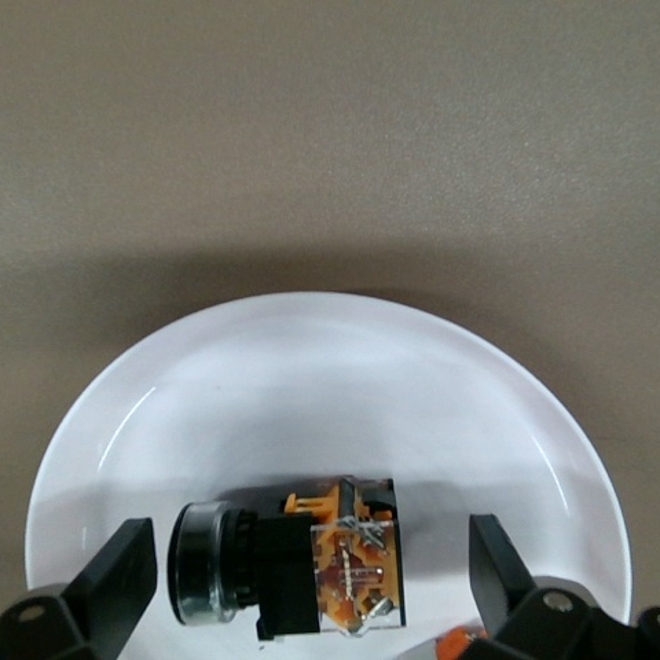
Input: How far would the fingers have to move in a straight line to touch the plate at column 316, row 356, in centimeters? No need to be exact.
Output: 5
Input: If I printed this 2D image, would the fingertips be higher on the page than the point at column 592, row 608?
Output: yes
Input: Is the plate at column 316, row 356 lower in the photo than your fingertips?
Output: no
